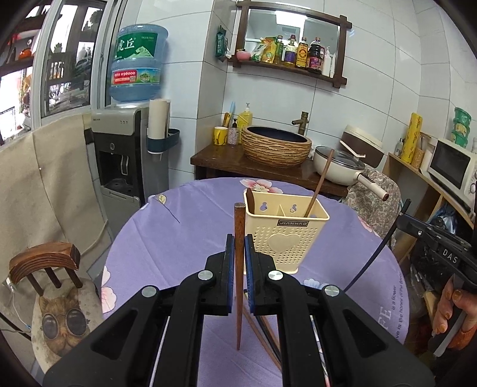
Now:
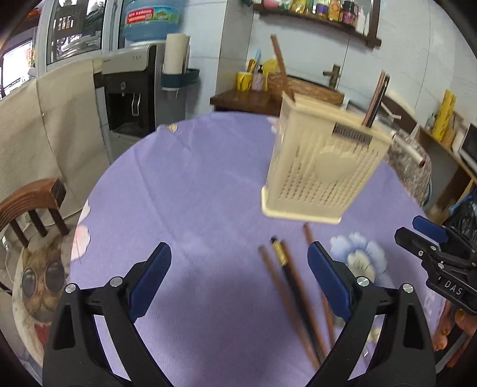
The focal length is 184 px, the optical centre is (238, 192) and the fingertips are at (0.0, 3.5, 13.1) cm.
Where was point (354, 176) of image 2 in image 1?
[300, 243]
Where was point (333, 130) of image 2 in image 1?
[277, 223]
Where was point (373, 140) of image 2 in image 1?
[311, 222]
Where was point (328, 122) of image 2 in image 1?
[273, 219]
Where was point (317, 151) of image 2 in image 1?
[268, 235]
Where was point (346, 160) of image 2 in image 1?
[291, 236]
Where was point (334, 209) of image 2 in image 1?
[289, 264]
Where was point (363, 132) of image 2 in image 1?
[301, 220]
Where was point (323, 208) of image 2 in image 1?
[280, 265]
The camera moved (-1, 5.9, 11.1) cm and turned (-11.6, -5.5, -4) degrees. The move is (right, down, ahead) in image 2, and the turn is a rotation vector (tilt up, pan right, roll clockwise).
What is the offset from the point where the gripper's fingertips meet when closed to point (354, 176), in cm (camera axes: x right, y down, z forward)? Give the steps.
In image 1: (300, 243)
Lens distortion: too large to triangulate
Estimated depth ≈ 19.7 cm
Right of the camera ≈ 14.5 cm
Down from the camera ≈ -2.1 cm
Offset = (right, down, depth) - fingertips = (14.5, -2.1, 19.7) - (0.0, 3.5, 13.1) = (14.5, -5.6, 6.6) cm
Would closing now pinch that exact spot? no
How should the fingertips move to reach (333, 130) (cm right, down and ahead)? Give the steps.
In image 1: (277, 223)
Lens distortion: too large to triangulate
Estimated depth ≈ 16.1 cm
Right of the camera ≈ 9.6 cm
Down from the camera ≈ -6.3 cm
Offset = (right, down, depth) - fingertips = (9.6, -6.3, 16.1) - (0.0, 3.5, 13.1) = (9.6, -9.8, 3.0) cm
Would closing now pinch that exact spot? no
